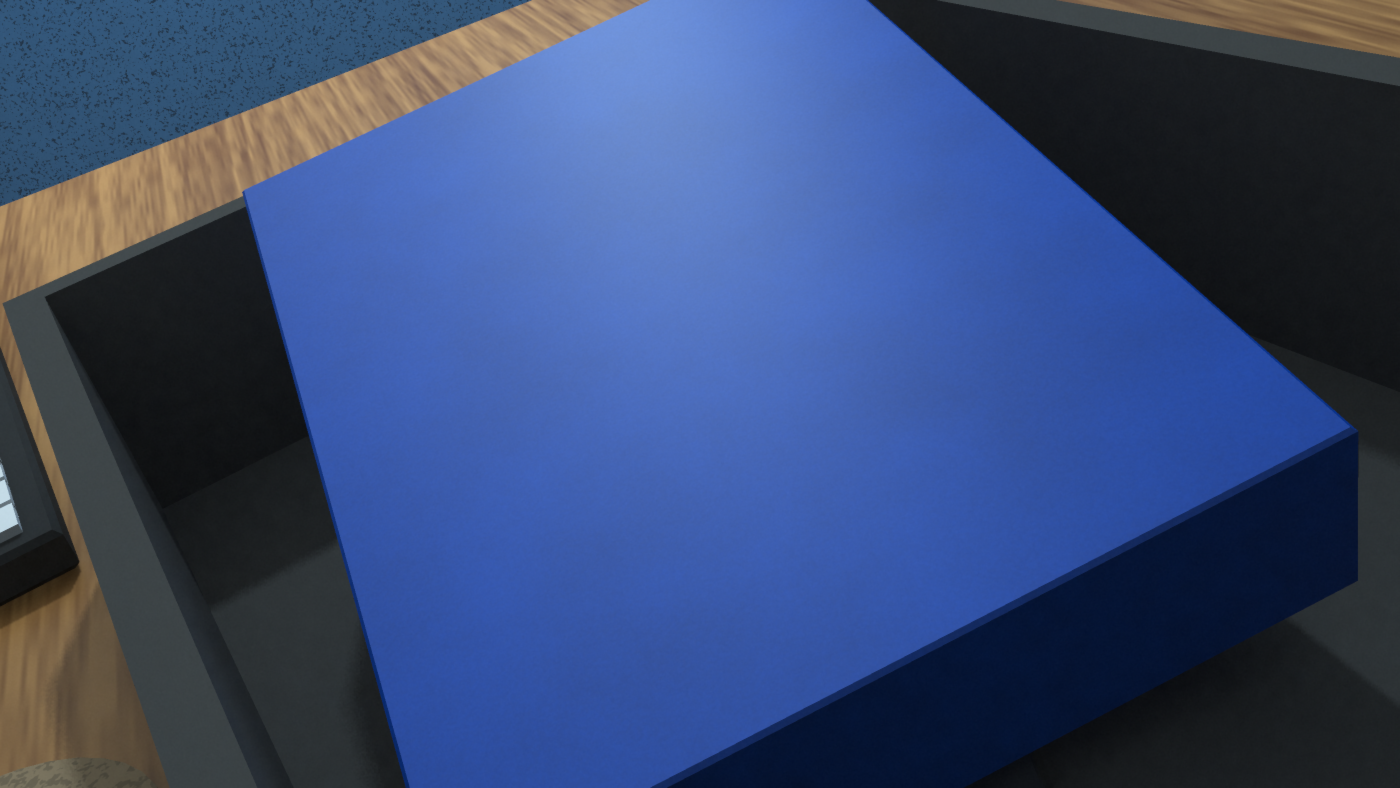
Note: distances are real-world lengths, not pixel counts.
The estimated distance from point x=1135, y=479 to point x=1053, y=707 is 0.040m.
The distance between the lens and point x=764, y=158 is 0.332m.
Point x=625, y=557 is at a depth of 0.262m.
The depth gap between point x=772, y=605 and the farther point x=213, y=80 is 2.574m.
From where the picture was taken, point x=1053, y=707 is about 0.252m away.
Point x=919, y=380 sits 0.271m from the camera.
